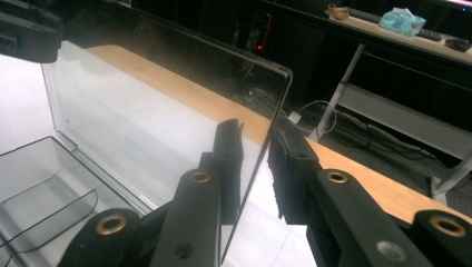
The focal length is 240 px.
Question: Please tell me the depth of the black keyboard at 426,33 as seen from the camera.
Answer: About 101.4 cm.

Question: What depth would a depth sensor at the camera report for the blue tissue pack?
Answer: About 94.9 cm.

